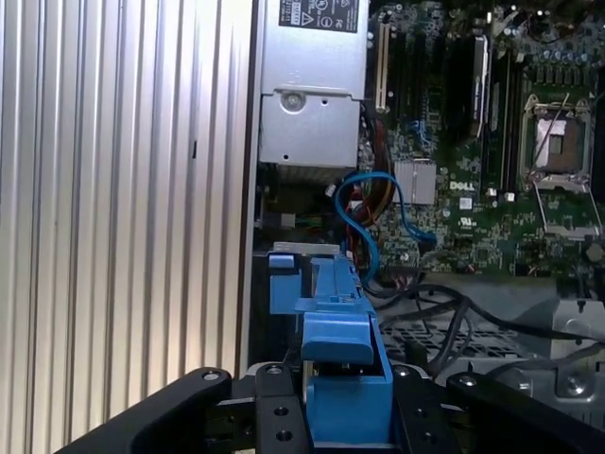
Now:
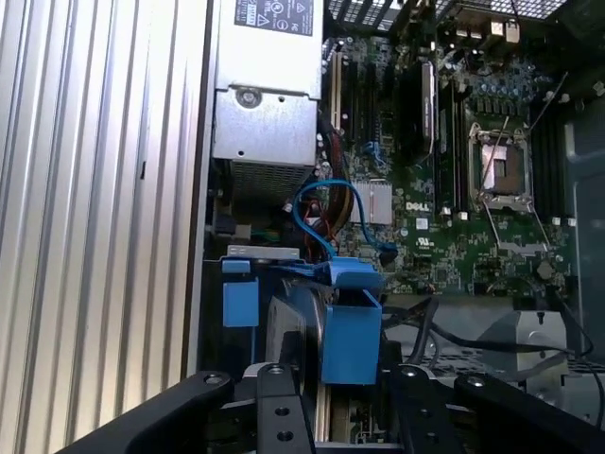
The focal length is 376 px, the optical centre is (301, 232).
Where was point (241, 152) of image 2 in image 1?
[286, 156]
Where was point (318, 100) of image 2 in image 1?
[360, 99]
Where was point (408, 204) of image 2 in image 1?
[453, 184]
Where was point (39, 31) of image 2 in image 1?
[94, 17]
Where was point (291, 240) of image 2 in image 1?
[334, 225]
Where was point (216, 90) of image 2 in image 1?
[263, 94]
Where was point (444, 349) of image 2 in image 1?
[481, 324]
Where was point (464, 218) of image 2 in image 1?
[510, 200]
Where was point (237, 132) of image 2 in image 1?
[283, 136]
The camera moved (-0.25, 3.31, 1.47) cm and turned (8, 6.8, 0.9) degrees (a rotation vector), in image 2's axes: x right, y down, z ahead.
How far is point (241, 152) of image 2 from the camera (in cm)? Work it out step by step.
In image 1: (286, 156)
Lens distortion: small
With the camera's turn undone = (286, 156) rotated by (-8, -6.8, -0.9) degrees = (241, 210)
Disparity in y = 210 - 152 = 58 px
Pixels from centre = 210 - 232 = -22 px
Depth = (focal length * move down - pixels from centre * move ahead) / disparity = (376 * 3.31 - (-22) * 1.47) / 58 = (1244.56 - (-32.34)) / 58 = 1276.9 / 58 = 22.0 cm
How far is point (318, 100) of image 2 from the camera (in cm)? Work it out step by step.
In image 1: (360, 99)
Lens distortion: small
With the camera's turn undone = (360, 99) rotated by (-8, -6.8, -0.9) degrees = (312, 156)
Disparity in y = 156 - 100 = 56 px
Pixels from centre = 156 - 232 = -76 px
Depth = (focal length * move down - pixels from centre * move ahead) / disparity = (376 * 3.31 - (-76) * 1.47) / 56 = (1244.56 - (-111.72)) / 56 = 1356.28 / 56 = 24.2 cm
